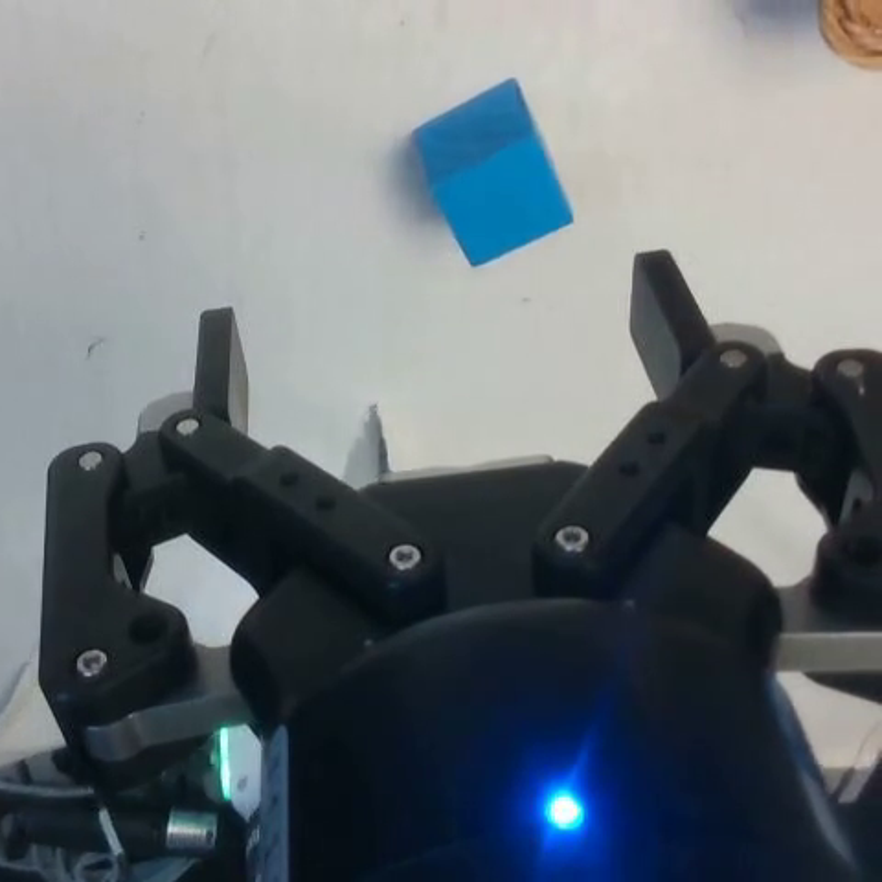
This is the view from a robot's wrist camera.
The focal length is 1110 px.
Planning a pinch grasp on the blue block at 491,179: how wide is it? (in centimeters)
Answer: 4.8 centimetres
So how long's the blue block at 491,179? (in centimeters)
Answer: 6.8 centimetres
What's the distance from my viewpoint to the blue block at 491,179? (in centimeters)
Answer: 47.4 centimetres
